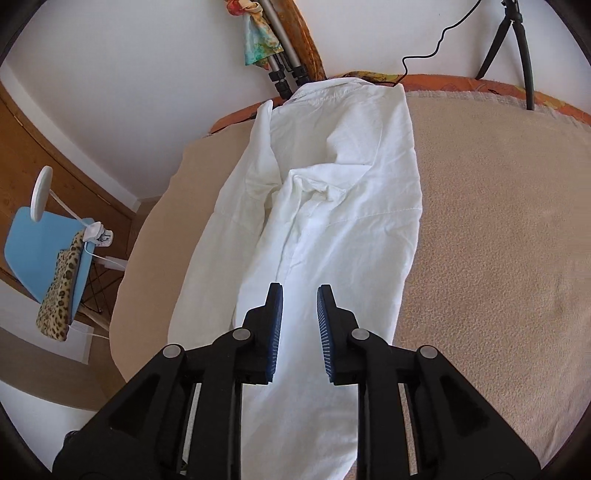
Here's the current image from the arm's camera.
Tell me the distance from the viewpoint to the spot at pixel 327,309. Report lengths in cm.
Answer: 10.0
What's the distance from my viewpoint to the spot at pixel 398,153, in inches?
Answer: 8.6
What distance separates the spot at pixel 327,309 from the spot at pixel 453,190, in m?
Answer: 0.179
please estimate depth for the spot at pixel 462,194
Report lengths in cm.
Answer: 17.6
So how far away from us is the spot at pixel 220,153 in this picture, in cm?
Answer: 40.8
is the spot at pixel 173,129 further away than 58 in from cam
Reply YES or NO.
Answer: NO
